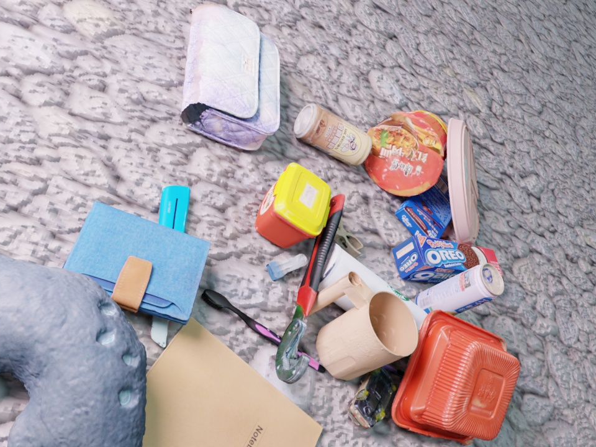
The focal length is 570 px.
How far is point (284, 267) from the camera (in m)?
0.731
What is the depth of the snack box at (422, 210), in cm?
100.2
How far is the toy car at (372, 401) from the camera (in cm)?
72.9
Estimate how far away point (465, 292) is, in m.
0.825
